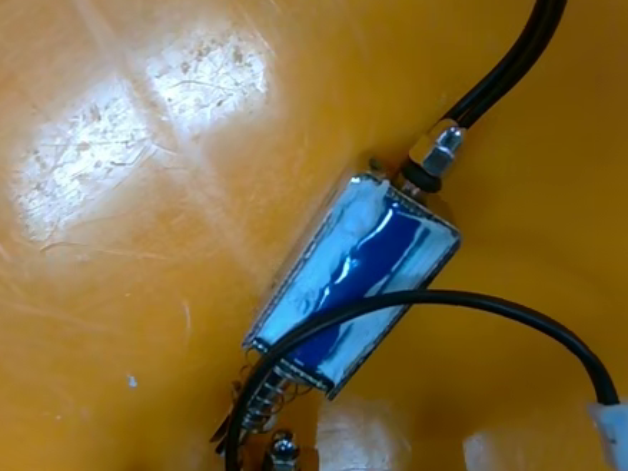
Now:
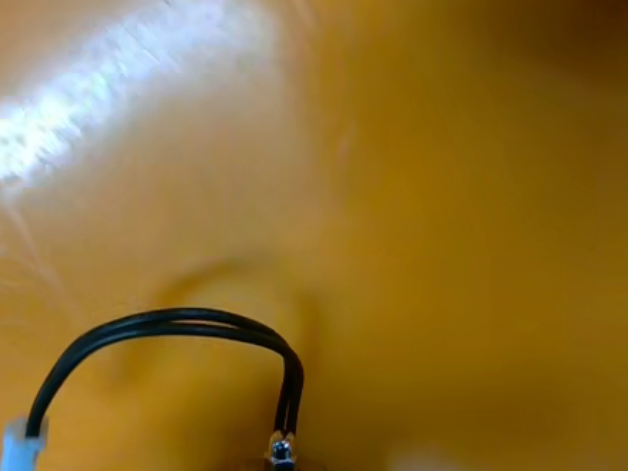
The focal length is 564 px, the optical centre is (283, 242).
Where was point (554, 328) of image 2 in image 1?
out of view
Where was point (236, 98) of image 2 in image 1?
out of view
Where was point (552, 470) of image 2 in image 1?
out of view
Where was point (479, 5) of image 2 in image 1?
out of view
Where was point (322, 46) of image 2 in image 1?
out of view
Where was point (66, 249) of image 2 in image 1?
out of view
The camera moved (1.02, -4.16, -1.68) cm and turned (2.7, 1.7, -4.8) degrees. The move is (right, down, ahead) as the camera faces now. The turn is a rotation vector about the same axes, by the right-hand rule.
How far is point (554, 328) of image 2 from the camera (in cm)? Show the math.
Same point in image 1: out of view, so can't triangulate
Depth by eye ~ 9.0 cm
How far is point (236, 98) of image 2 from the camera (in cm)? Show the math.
Same point in image 1: out of view, so can't triangulate
Depth by eye ~ 8.5 cm
